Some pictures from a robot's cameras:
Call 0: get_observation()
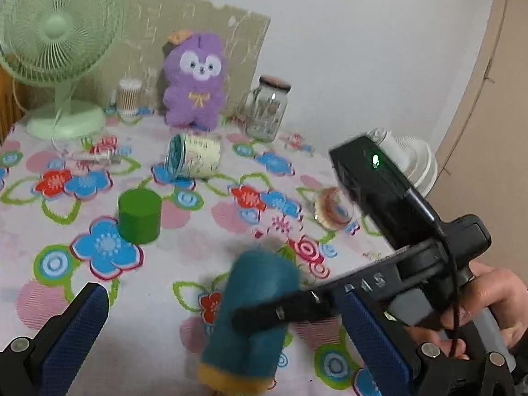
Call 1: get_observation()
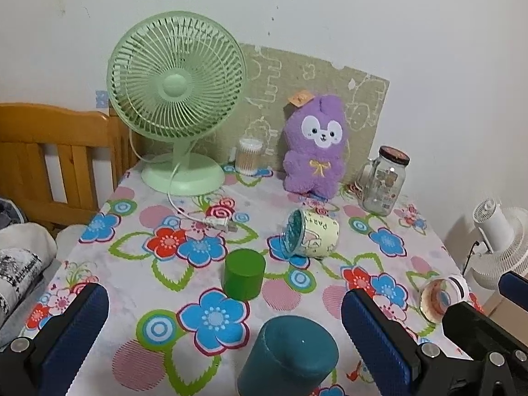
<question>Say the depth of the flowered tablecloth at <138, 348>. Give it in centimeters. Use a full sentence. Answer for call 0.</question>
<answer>The estimated depth of the flowered tablecloth at <138, 348> from the camera is 21.8 cm.</answer>
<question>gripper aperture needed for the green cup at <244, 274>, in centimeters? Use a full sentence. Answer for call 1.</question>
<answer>The green cup at <244, 274> is approximately 4.7 cm in width.</answer>
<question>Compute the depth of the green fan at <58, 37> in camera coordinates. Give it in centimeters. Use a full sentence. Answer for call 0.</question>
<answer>The camera is separated from the green fan at <58, 37> by 30.1 cm.</answer>
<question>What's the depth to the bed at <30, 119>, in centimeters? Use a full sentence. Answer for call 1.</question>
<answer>The camera's distance to the bed at <30, 119> comes out to 58.4 cm.</answer>
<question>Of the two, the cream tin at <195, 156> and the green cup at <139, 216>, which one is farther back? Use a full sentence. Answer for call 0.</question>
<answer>Of the pair the cream tin at <195, 156> and the green cup at <139, 216>, the one farther out is the cream tin.</answer>
